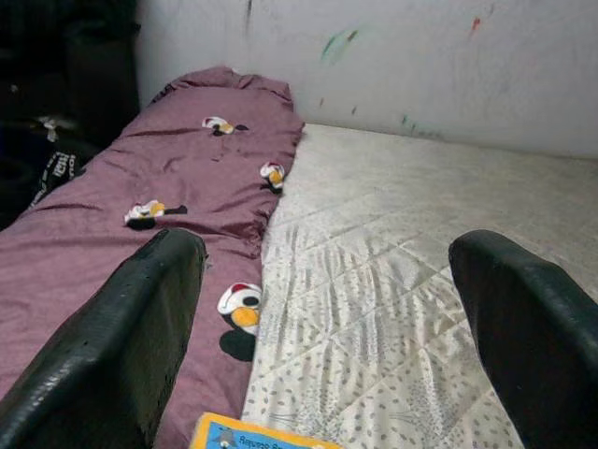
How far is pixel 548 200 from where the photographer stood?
1.045 meters

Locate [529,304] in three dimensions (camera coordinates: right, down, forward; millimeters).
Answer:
(43, 16, 70)

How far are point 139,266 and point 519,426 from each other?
3.16 inches

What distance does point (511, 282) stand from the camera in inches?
3.00

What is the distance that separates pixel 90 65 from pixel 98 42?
0.067 metres

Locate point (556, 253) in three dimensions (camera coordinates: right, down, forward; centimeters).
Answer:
(55.1, 7.2, 81.0)

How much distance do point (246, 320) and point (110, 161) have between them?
58.5cm

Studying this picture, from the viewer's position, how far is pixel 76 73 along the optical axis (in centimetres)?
100.7

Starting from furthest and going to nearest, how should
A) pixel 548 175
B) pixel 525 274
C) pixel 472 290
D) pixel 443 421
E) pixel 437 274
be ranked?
1. pixel 548 175
2. pixel 437 274
3. pixel 443 421
4. pixel 472 290
5. pixel 525 274

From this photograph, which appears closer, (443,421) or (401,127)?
(443,421)

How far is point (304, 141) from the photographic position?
3.960 feet

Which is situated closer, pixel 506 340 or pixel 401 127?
pixel 506 340

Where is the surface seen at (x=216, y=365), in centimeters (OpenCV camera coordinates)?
(-10.0, 17.7, 46.5)

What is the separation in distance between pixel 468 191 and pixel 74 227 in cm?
93.3

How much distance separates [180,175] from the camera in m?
0.867

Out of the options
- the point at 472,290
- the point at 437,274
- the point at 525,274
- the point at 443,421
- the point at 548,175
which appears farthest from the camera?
the point at 548,175

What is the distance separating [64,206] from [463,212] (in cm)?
87.3

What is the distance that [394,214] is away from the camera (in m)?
0.876

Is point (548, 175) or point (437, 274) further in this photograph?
point (548, 175)

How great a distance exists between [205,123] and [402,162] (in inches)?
23.46

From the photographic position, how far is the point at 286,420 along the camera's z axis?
1.443ft

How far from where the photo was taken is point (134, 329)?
0.062 m

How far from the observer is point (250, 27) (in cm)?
124.9
